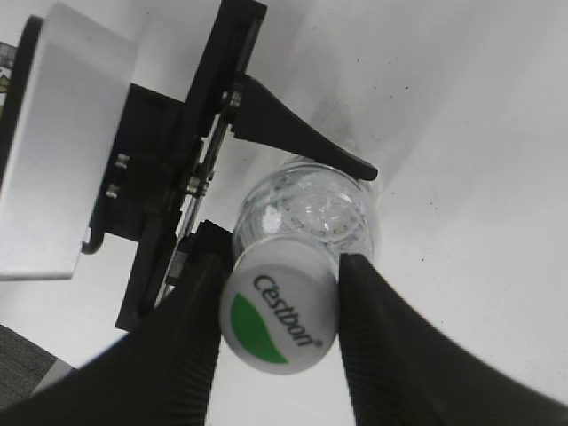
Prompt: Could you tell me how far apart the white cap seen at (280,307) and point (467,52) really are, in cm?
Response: about 20.2 cm

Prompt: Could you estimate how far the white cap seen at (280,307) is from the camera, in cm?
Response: about 10.4 cm

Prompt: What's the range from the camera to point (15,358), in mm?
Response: about 1328 mm

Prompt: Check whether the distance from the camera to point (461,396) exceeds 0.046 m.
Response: yes

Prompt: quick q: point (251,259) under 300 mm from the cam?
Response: yes

